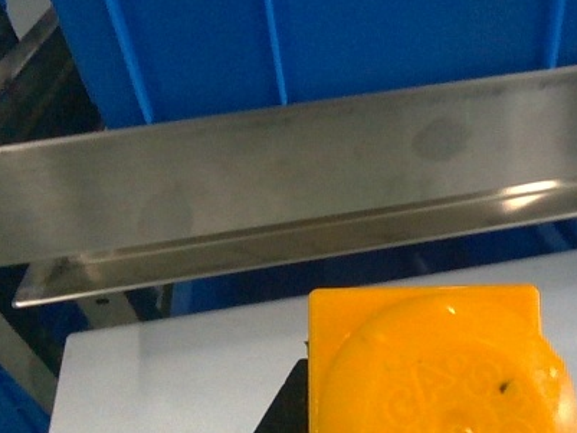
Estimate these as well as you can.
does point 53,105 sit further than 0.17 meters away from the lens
yep
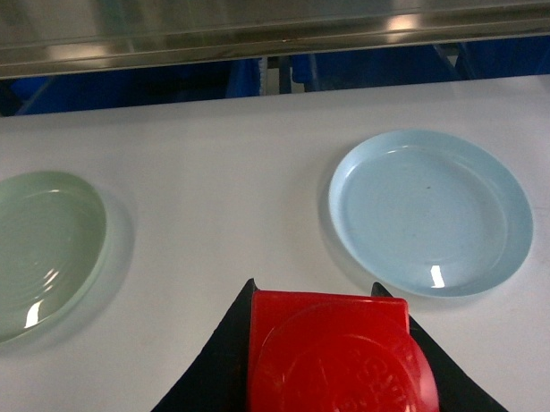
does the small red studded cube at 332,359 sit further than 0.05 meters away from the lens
yep
